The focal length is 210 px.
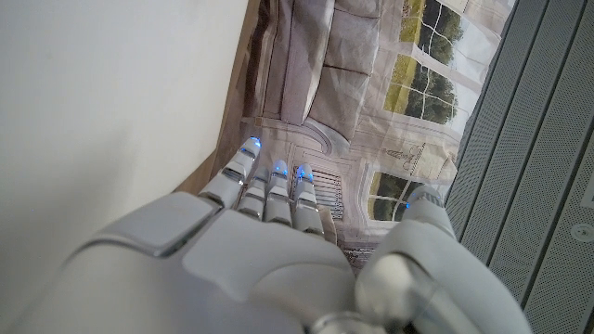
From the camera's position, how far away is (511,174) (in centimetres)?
119.7

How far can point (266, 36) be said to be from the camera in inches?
23.32

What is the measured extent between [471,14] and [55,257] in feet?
3.56

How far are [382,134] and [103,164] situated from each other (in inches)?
25.24

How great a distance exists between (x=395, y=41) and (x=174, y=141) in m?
0.63

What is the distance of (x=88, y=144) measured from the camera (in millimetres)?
158

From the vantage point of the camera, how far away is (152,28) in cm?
18.6

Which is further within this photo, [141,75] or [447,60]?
[447,60]

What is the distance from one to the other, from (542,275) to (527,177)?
45.9 cm

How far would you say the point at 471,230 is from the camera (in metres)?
1.30

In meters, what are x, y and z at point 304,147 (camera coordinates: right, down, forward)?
(0.013, -0.074, 0.606)

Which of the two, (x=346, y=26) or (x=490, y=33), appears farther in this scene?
(x=490, y=33)

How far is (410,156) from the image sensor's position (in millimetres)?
660

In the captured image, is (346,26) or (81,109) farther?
(346,26)

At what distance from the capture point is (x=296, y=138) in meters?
0.60

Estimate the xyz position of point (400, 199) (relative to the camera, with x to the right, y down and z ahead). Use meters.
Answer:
(0.353, 0.080, 0.733)

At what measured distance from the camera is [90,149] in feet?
0.53

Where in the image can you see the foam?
(102, 121)
